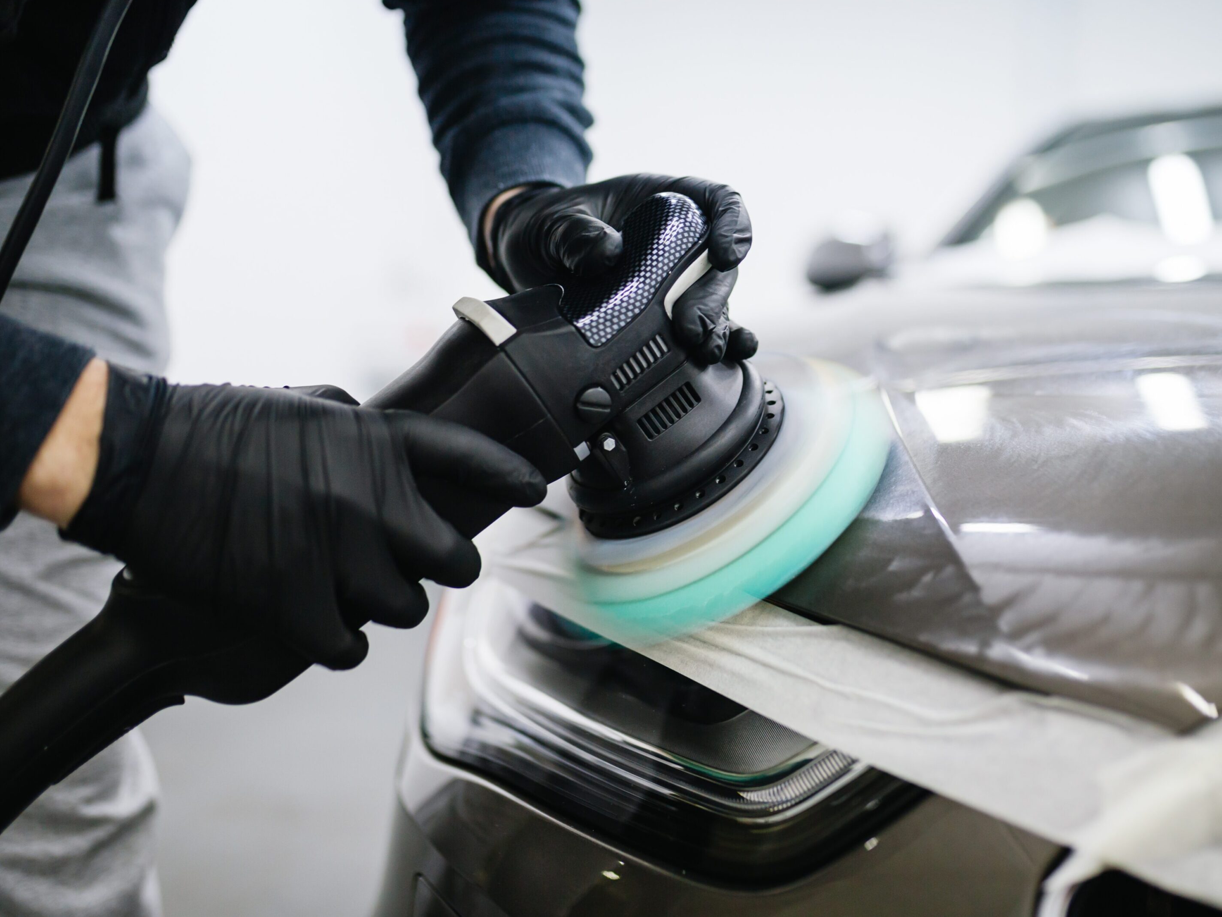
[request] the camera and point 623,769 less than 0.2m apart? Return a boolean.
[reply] false
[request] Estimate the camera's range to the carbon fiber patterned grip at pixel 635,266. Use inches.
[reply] 17.8in
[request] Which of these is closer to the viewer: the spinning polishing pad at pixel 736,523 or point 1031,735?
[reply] point 1031,735
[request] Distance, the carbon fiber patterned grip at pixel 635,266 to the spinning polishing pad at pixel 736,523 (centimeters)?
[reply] 11.3cm
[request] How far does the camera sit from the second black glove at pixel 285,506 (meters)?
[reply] 0.406m
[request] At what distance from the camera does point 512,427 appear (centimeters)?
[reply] 42.6cm
